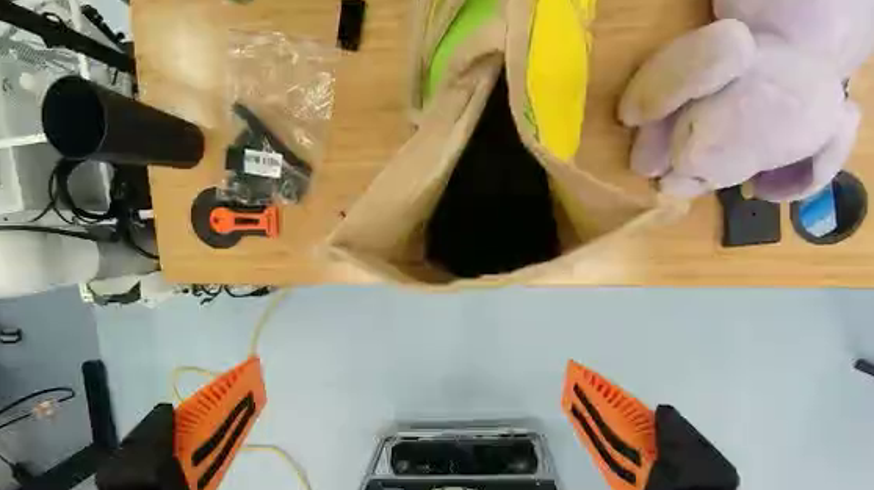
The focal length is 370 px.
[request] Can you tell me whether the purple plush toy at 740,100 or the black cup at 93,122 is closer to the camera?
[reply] The purple plush toy
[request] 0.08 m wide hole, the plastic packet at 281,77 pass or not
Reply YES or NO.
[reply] NO
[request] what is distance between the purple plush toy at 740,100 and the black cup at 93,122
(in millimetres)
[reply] About 673 mm
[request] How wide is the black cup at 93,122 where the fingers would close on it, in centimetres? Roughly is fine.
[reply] About 8 cm
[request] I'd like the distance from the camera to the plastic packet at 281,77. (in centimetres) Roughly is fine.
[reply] About 51 cm
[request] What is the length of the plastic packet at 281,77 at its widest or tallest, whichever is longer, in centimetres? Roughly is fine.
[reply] About 22 cm
